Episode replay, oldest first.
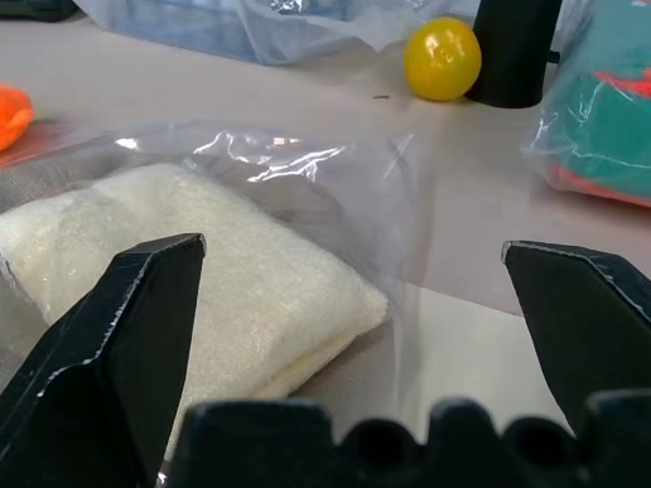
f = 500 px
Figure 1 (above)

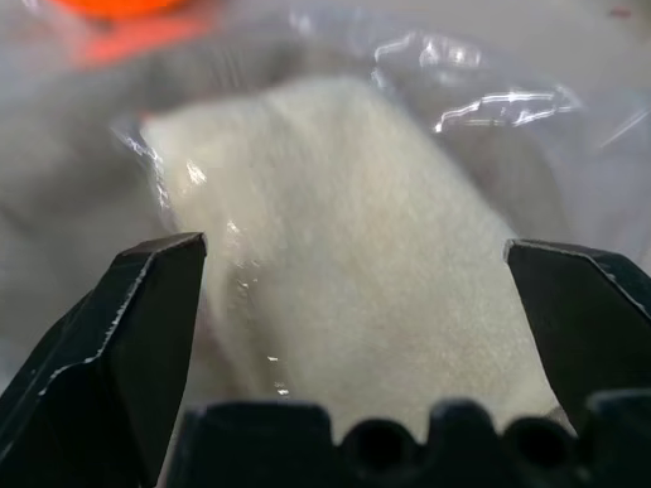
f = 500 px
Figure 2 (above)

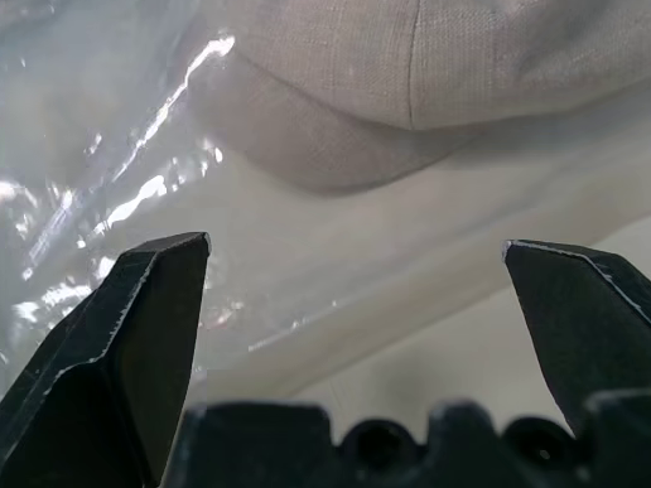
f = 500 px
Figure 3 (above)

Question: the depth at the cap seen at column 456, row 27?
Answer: ~12.6 cm.

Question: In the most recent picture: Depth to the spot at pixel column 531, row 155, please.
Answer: ~16.2 cm.

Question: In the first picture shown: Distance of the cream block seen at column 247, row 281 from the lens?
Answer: ~17.6 cm.

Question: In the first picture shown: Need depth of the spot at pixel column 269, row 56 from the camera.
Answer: ~43.0 cm.

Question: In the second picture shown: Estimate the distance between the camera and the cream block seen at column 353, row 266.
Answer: ~13.2 cm.

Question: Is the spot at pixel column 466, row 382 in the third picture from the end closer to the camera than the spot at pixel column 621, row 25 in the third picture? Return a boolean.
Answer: False

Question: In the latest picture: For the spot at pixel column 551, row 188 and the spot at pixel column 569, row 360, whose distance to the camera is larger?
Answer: The spot at pixel column 551, row 188.

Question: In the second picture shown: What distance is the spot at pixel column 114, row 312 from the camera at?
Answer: ~6.3 cm.

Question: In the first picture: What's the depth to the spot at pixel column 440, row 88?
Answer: ~40.4 cm.

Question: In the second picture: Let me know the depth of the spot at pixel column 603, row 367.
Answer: ~7.2 cm.

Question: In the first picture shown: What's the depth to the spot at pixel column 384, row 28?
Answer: ~41.1 cm.

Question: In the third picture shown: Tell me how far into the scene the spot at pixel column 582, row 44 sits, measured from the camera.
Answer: ~13.4 cm.

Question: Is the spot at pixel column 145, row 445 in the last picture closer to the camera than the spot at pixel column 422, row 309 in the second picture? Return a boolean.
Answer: True

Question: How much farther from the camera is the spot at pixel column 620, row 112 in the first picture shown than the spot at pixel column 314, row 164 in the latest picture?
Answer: 7.4 cm.

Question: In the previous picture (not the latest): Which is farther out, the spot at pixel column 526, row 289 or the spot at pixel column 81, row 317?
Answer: The spot at pixel column 526, row 289.

